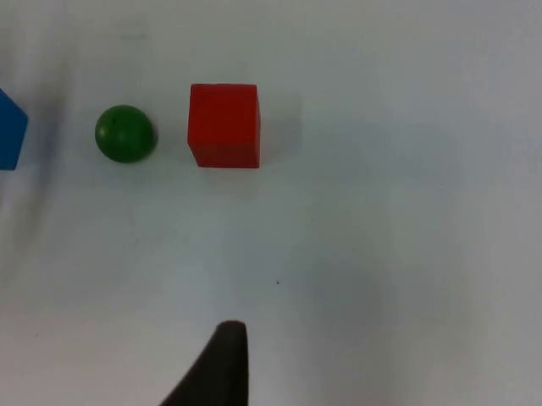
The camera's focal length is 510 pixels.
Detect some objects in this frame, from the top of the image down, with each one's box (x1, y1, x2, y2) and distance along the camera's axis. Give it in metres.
red cube: [188, 84, 260, 168]; 0.360 m
green ball: [95, 105, 157, 162]; 0.380 m

